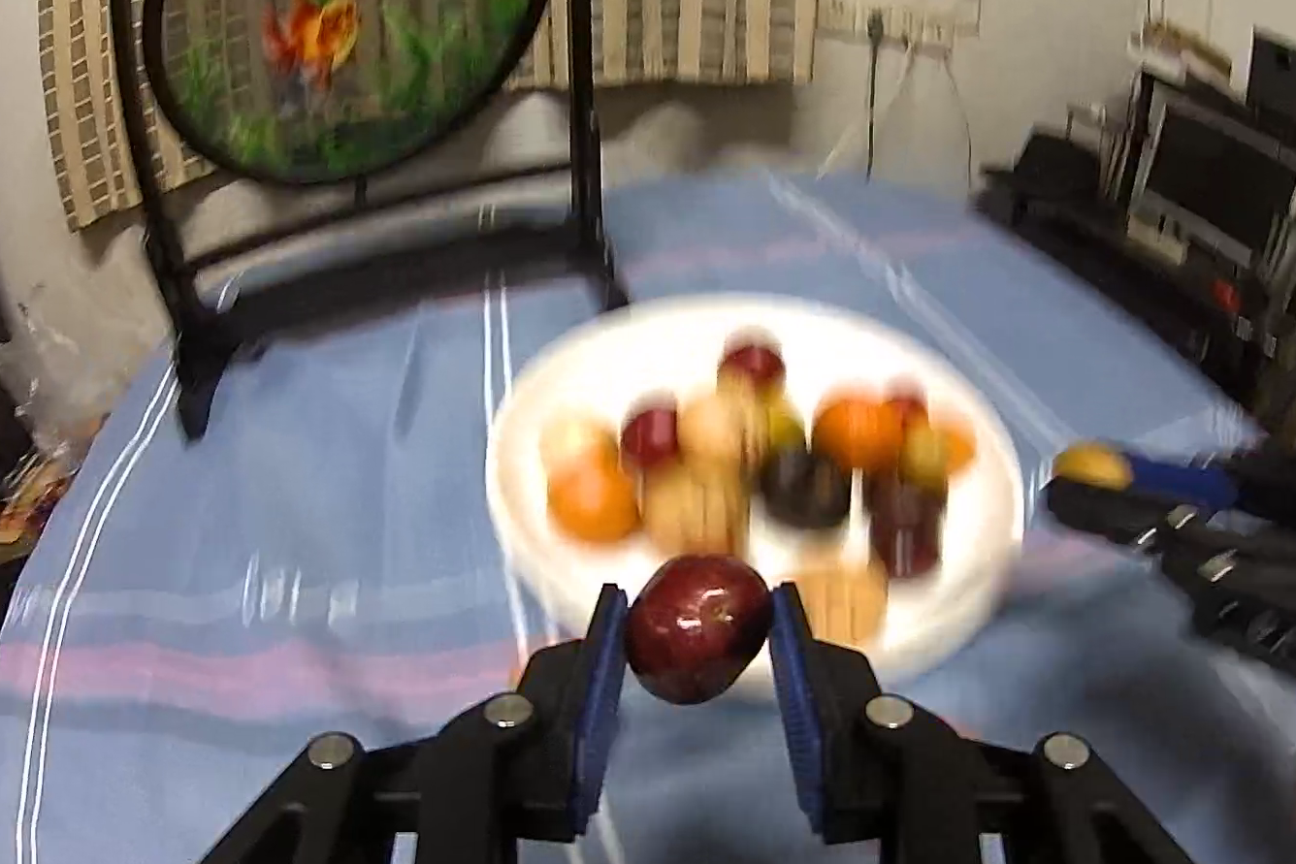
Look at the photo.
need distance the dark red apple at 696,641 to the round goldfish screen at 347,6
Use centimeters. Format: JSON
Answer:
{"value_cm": 43.4}
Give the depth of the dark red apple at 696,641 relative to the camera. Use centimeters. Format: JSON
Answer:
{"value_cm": 10.5}
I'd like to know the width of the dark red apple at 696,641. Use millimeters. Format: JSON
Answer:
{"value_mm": 25}
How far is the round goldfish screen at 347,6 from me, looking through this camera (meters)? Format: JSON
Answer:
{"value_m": 0.264}
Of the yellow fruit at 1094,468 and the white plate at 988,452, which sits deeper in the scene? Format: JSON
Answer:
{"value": "white plate"}
